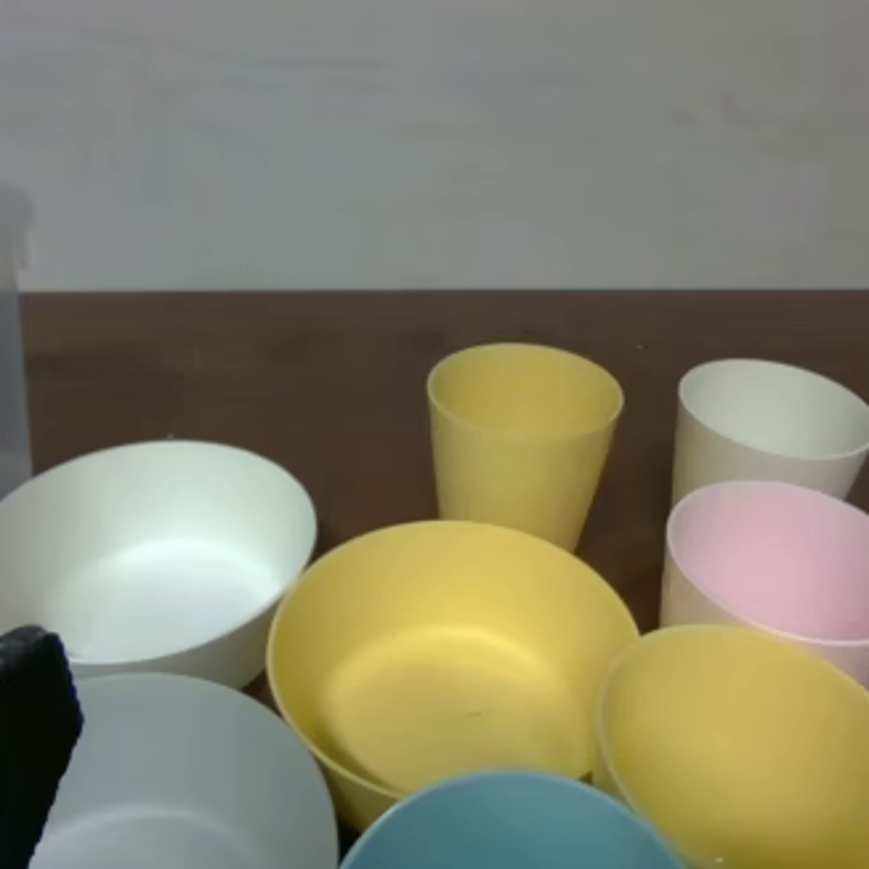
1. The pink cup seen at (790, 567) would end up on which side, right or left, if the picture were turned through 180°?
left
2. Dragging both straight at the camera, does the pink cup seen at (790, 567) reach it before the light blue cup seen at (500, 822)?
no
3. Which statement about distance from the camera is true: the pink cup seen at (790, 567) is nearer or the light blue cup seen at (500, 822) is nearer?
the light blue cup is nearer
4. Reading across the image the way English is read, which one comes later, the pink cup seen at (790, 567) or the light blue cup seen at (500, 822)?
the pink cup
